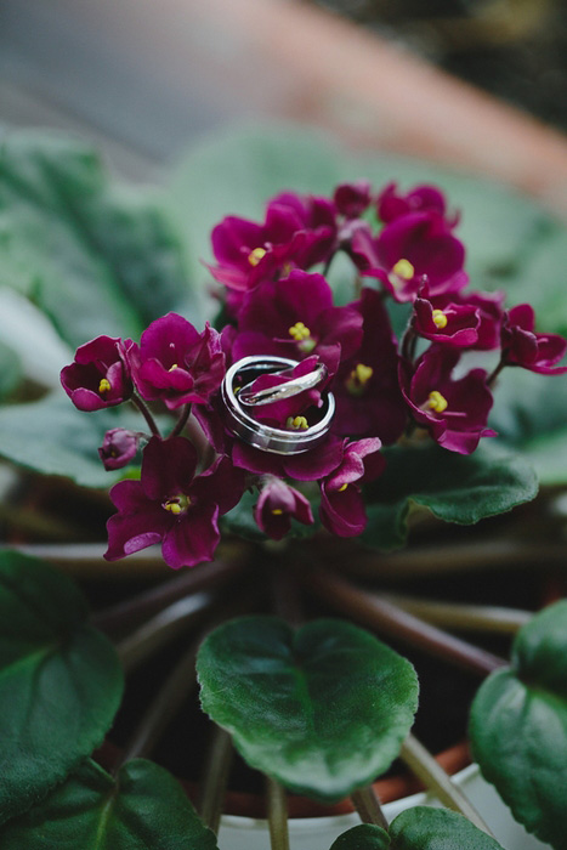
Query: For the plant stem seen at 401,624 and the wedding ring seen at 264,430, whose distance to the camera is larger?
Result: The plant stem is further.
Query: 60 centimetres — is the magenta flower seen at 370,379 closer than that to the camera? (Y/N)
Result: Y
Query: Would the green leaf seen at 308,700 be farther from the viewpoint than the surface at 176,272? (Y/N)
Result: N
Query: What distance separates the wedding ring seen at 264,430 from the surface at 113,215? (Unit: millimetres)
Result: Close to 107 millimetres.
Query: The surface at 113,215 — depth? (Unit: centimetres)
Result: It's 30 centimetres away.
